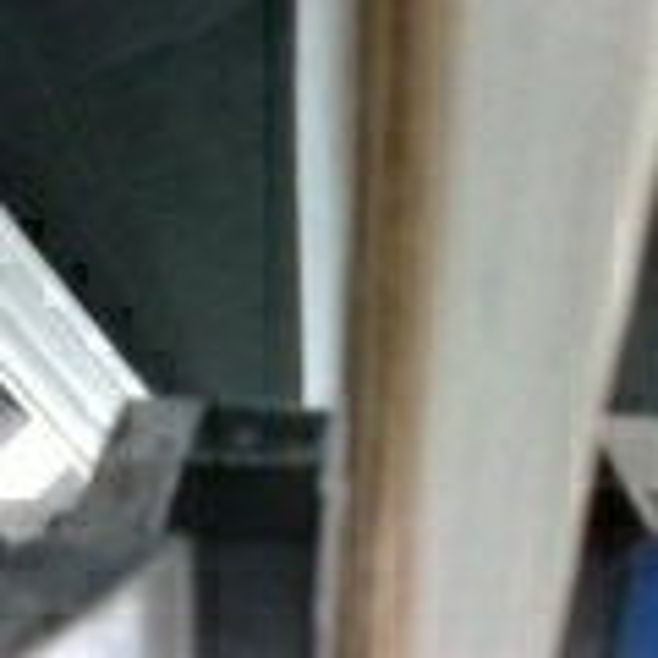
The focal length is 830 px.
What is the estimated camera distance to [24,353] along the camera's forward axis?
424 millimetres

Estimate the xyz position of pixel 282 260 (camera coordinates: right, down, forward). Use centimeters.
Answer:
(-5.4, -7.0, 61.0)

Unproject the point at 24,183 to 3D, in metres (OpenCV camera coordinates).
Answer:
(-0.257, -0.133, 0.652)

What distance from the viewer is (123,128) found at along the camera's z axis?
1.894ft

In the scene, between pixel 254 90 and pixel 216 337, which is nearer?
pixel 254 90

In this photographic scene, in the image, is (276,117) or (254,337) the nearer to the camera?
(276,117)

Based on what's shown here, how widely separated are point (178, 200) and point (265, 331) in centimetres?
12.8

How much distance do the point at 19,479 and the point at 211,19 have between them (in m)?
2.898

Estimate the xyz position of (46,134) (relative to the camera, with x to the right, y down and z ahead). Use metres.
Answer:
(-0.224, -0.160, 0.609)

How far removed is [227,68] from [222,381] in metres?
0.302

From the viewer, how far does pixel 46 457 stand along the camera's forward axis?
2.995 meters

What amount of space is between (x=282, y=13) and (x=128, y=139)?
165 millimetres

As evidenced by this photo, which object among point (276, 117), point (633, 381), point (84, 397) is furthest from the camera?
point (633, 381)

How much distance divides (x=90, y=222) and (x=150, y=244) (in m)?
0.051

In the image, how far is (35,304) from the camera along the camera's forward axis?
427 millimetres

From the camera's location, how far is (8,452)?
3019mm

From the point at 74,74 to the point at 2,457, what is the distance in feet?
8.959

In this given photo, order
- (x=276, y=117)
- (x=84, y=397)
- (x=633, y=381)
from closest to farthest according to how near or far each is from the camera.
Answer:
1. (x=84, y=397)
2. (x=276, y=117)
3. (x=633, y=381)

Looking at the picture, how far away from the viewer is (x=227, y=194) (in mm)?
584

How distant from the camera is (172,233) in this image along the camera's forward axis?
2.068ft

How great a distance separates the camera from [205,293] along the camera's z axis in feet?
2.181

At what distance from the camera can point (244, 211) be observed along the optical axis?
589 mm

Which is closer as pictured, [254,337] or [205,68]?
[205,68]
